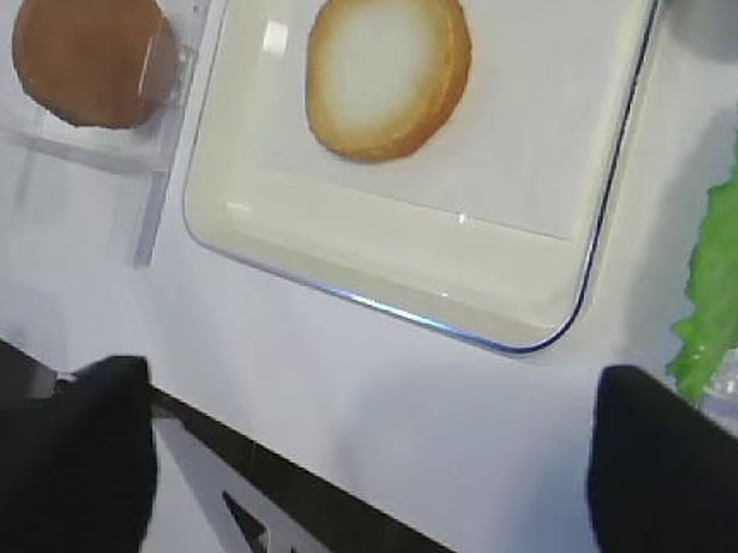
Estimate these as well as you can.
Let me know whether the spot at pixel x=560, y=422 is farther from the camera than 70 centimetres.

No

